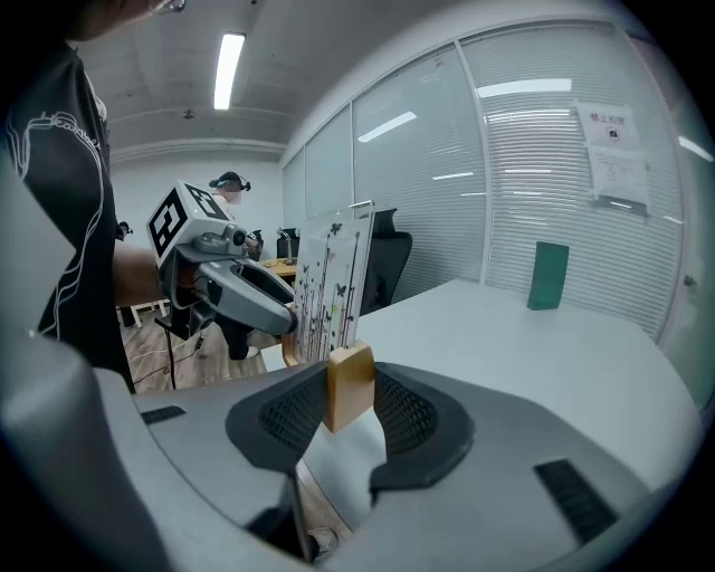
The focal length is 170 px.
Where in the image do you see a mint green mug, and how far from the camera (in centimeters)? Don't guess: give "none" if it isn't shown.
none
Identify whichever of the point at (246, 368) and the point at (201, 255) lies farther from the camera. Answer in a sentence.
It would be the point at (246, 368).
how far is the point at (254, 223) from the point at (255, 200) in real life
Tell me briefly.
47.8 cm or so.
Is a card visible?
Yes.
